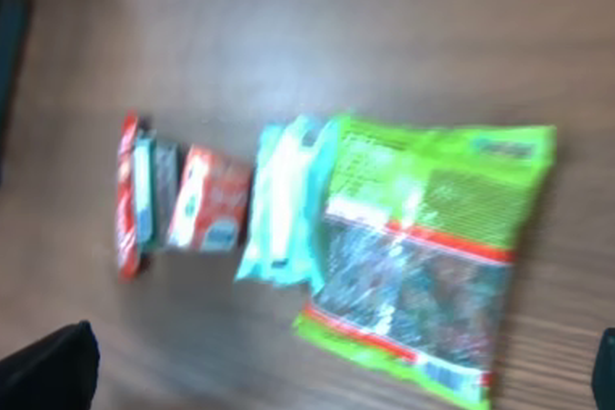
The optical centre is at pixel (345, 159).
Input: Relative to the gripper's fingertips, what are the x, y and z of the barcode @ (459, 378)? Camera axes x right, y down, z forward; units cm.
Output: (6.8, 9.6, 21.6)
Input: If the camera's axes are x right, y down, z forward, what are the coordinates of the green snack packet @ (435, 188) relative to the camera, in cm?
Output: (5.6, 1.8, 32.8)
